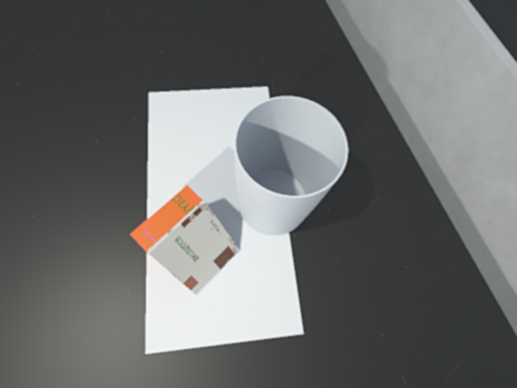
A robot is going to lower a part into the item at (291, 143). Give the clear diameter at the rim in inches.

4 in

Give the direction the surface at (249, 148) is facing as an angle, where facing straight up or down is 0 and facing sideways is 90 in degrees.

89 deg

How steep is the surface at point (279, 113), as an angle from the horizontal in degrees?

90 deg

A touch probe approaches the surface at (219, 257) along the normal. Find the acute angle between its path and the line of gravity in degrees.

60 deg

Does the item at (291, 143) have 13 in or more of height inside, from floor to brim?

no

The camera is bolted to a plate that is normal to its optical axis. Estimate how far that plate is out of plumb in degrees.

70 deg

